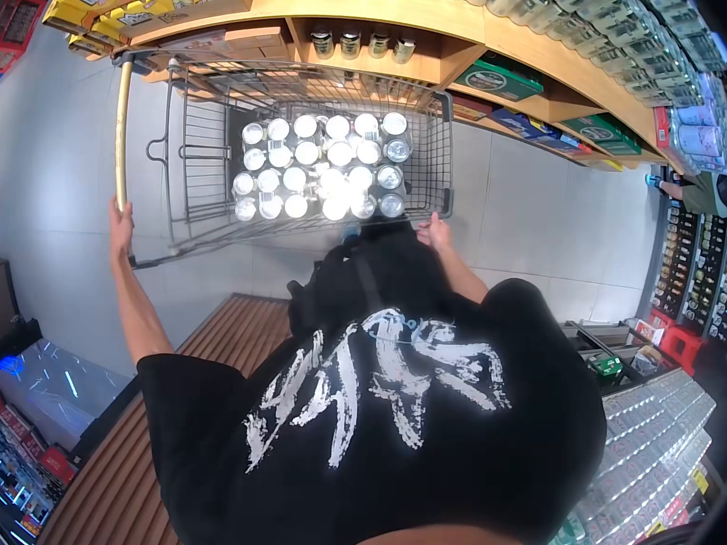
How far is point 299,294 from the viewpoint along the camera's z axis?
58.7 cm

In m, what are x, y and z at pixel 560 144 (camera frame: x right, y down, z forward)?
(0.987, -0.617, 1.073)

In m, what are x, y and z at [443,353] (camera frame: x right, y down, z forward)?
(0.102, 0.102, 0.347)

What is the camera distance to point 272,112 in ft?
2.632

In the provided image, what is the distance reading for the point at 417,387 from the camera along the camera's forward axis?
28.6 centimetres

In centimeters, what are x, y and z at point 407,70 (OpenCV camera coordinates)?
(16.6, -69.0, 81.0)

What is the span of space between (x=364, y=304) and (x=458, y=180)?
42.85 inches

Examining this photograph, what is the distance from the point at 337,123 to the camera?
0.597 meters

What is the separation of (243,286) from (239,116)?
938 mm

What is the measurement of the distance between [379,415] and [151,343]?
352 mm

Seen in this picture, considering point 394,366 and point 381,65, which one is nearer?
point 394,366

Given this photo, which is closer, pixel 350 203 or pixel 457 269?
pixel 457 269

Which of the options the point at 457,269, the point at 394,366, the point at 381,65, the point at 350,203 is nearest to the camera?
the point at 394,366

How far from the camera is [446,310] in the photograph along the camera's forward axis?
16.98 inches

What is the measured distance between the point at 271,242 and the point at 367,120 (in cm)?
83.4

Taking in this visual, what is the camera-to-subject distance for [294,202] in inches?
25.40

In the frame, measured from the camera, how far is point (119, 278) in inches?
14.52

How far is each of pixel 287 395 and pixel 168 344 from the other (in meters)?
0.229

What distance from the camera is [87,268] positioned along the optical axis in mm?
1178

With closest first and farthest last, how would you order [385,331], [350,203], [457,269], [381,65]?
[385,331], [457,269], [350,203], [381,65]

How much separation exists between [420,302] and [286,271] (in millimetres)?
1028

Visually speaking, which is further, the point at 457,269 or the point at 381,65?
the point at 381,65

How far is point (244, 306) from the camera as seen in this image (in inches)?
49.31
